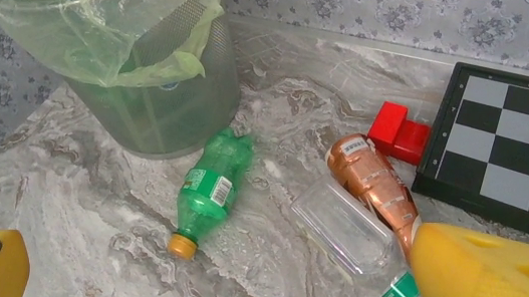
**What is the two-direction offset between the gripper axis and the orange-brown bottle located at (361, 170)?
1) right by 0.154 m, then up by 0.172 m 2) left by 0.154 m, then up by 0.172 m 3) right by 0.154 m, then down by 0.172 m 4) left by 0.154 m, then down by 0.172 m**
3) right by 0.154 m, then down by 0.172 m

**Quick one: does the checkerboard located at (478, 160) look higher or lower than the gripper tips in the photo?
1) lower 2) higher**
2) higher

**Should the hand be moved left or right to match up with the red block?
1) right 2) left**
1) right

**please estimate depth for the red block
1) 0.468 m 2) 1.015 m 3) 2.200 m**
1) 0.468 m

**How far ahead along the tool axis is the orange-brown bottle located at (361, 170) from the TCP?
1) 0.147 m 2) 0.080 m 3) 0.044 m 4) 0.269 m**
4) 0.269 m

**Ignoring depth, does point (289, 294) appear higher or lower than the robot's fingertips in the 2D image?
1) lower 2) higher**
1) lower

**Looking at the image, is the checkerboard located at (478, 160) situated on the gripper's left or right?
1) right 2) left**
1) right

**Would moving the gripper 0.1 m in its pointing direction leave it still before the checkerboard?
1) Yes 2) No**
1) Yes

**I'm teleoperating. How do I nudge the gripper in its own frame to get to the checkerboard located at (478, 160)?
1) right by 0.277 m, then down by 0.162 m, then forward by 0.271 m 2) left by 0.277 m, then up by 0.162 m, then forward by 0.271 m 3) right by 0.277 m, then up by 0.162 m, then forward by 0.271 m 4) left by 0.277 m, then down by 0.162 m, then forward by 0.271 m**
1) right by 0.277 m, then down by 0.162 m, then forward by 0.271 m

